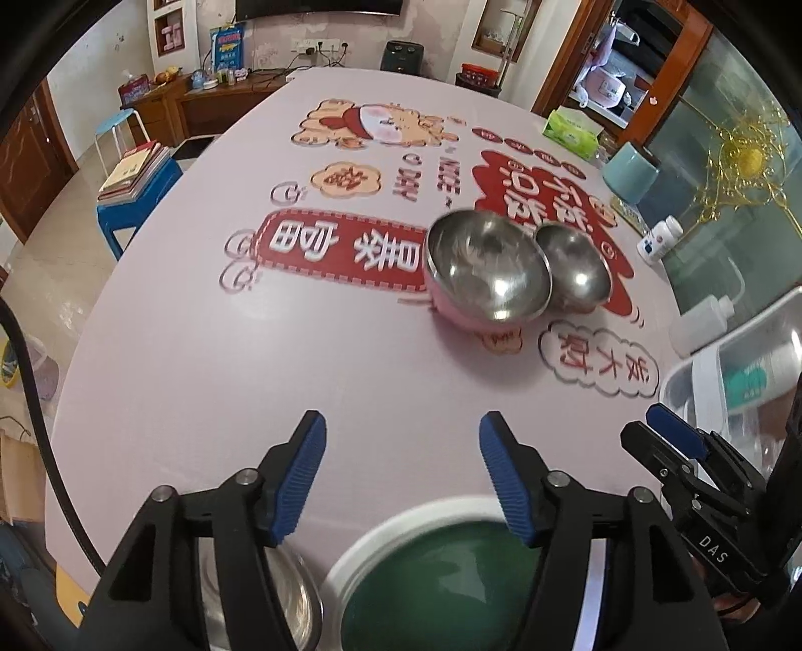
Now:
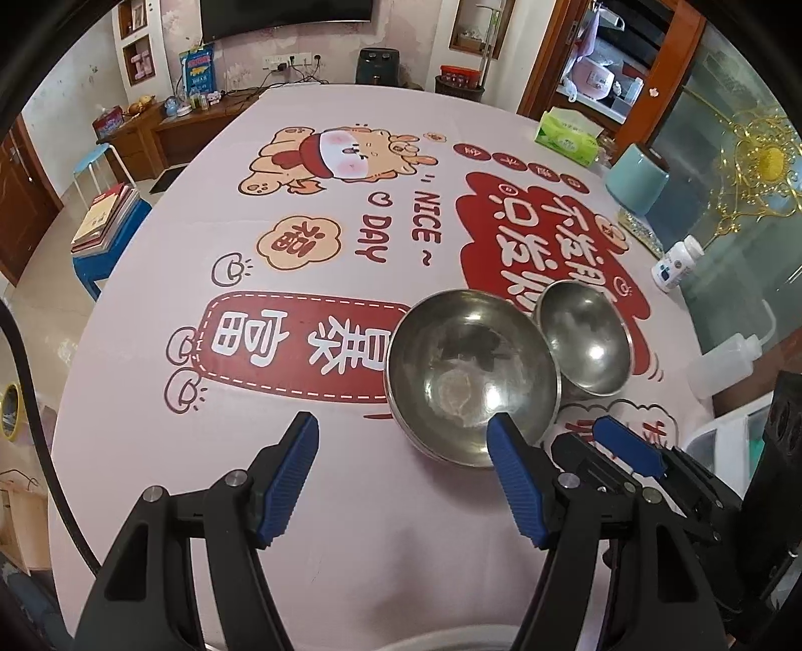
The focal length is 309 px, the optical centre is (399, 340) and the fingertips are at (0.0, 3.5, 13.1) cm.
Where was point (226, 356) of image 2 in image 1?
[283, 251]
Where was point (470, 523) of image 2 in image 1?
[483, 396]
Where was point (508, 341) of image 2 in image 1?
[511, 246]
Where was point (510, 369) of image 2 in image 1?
[513, 264]
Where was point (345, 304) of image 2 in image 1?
[384, 225]
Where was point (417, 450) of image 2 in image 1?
[443, 318]
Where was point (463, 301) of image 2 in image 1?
[478, 216]
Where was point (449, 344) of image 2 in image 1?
[468, 243]
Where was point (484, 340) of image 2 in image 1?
[493, 245]
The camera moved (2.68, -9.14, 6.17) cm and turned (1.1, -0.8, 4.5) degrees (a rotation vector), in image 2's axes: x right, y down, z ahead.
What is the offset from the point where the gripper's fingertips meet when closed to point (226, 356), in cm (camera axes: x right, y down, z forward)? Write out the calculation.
In image 1: (283, 251)
Lens distortion: too large to triangulate
Depth ≈ 24.0 cm
Right of the camera ≈ -15.1 cm
Down from the camera ≈ 1.4 cm
From the fingertips = (right, down, depth) - fingertips = (-15.1, 1.4, 24.0) - (0.0, 3.5, 13.1) = (-15.1, -2.1, 10.9) cm
Would the fingertips close on that exact spot? no
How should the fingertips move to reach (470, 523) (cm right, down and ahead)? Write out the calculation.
In image 1: (483, 396)
Lens distortion: too large to triangulate
Depth ≈ 20.4 cm
Right of the camera ≈ 5.5 cm
Down from the camera ≈ 14.2 cm
From the fingertips = (right, down, depth) - fingertips = (5.5, 14.2, 20.4) - (0.0, 3.5, 13.1) = (5.5, 10.7, 7.3) cm
Would the fingertips close on that exact spot? no
